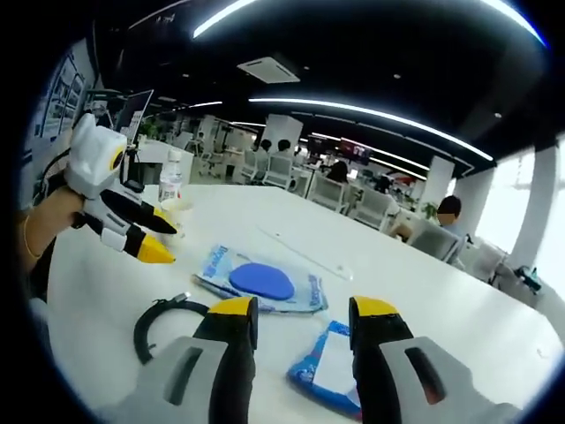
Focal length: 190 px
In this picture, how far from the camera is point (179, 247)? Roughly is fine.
Its depth is about 13 in.

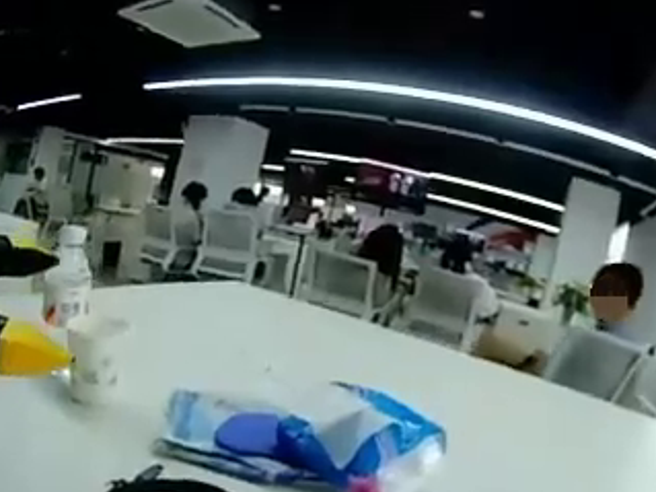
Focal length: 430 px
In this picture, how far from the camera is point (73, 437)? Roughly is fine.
Its depth is about 13 in.

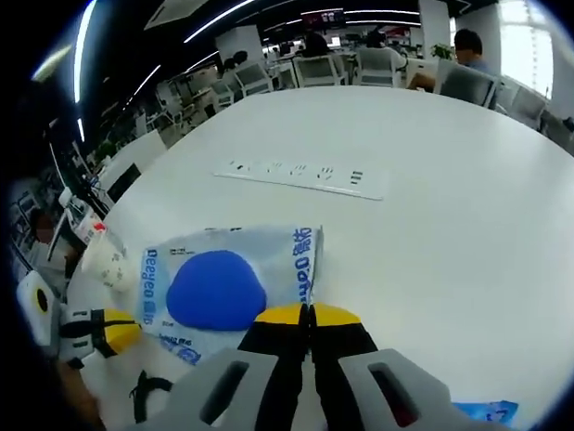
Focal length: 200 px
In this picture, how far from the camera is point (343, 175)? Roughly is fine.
Its depth is about 10 in.

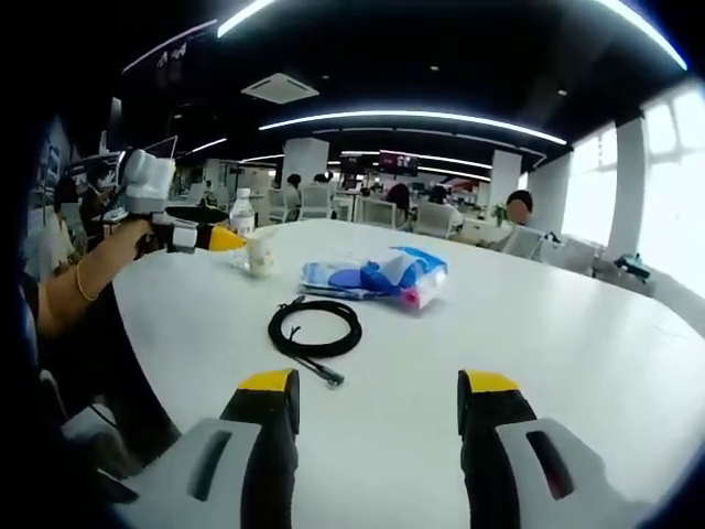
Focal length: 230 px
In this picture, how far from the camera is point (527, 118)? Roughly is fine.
Its depth is about 106 in.

